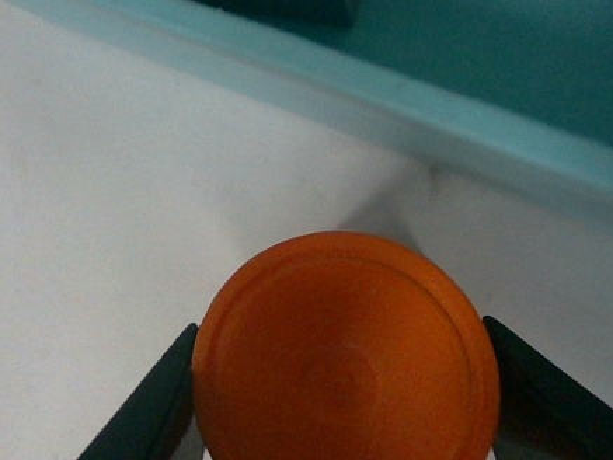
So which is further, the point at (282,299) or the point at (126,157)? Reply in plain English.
It would be the point at (126,157).

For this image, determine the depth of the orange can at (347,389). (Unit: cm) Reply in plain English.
8.7 cm from the camera.

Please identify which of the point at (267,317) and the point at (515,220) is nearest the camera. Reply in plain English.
The point at (267,317), it seems.

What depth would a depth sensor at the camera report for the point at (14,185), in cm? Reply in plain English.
The camera is 18.2 cm from the point at (14,185).

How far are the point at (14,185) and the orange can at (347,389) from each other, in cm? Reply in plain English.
Around 14.7 cm.

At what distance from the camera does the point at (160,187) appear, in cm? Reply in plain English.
It's 17.3 cm away.

